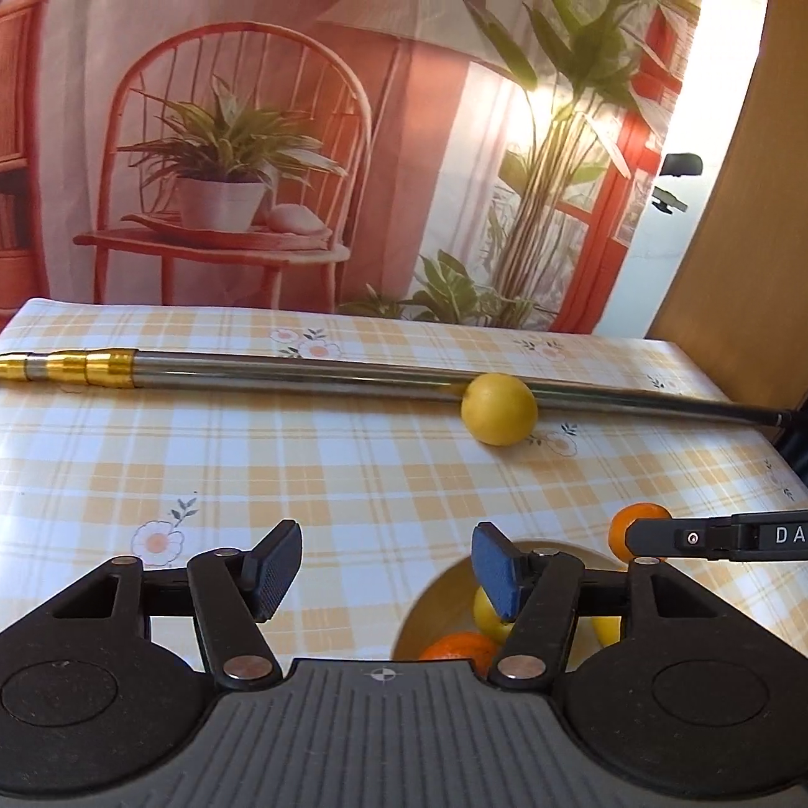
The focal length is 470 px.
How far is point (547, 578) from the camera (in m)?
0.088
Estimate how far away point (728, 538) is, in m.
0.140
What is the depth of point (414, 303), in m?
0.792
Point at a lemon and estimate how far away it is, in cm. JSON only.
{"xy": [498, 402], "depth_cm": 33.1}
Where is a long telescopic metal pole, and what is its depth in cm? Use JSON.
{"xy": [107, 366], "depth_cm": 30.3}
